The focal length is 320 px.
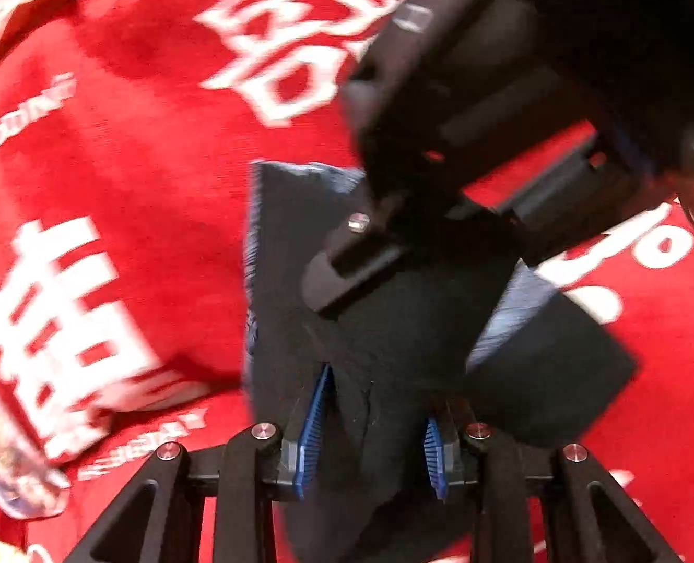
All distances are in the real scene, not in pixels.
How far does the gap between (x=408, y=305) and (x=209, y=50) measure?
10.89 inches

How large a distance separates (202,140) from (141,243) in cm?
11.6

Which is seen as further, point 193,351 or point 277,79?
point 193,351

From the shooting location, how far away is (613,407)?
0.177 metres

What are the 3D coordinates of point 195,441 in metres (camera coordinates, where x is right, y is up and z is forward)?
(-0.168, -0.171, 0.290)

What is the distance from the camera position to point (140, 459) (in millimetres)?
284

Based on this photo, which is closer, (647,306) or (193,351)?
(647,306)

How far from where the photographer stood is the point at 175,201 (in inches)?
10.34

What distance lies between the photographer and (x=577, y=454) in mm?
58

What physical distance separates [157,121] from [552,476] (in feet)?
1.118

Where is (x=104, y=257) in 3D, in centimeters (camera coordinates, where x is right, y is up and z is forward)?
(-24.8, 2.5, 25.8)

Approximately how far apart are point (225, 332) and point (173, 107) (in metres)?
0.239

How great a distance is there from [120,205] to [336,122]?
0.218 metres

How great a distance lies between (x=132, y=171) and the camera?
0.781ft

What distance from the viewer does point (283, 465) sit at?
70mm

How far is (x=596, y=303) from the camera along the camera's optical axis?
0.242 meters

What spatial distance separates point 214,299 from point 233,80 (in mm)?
218

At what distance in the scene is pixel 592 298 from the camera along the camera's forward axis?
24.7 centimetres

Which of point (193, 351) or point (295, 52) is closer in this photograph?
point (295, 52)

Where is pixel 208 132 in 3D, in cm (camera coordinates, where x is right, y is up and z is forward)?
(-12.5, 13.2, 24.5)

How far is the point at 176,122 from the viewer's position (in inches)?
9.20
